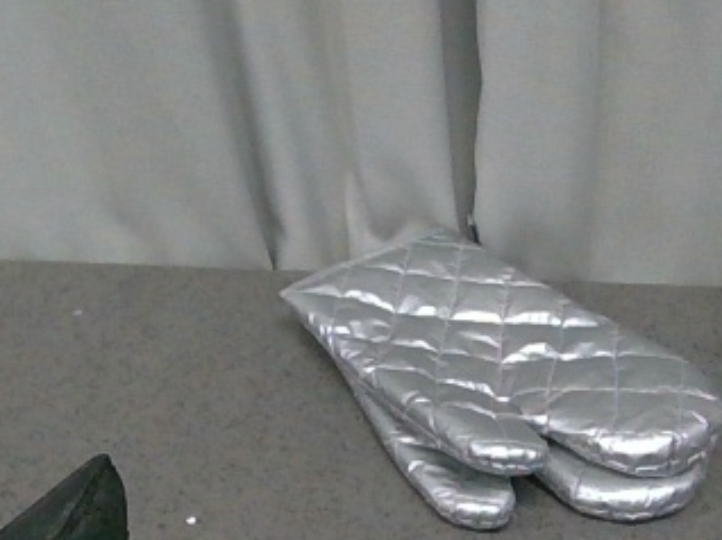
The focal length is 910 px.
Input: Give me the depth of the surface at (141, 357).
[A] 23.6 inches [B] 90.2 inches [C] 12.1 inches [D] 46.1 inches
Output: [A] 23.6 inches
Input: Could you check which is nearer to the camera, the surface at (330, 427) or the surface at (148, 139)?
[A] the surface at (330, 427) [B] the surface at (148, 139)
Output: [A] the surface at (330, 427)
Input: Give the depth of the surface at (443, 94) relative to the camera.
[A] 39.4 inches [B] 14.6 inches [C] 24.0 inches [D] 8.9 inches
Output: [C] 24.0 inches
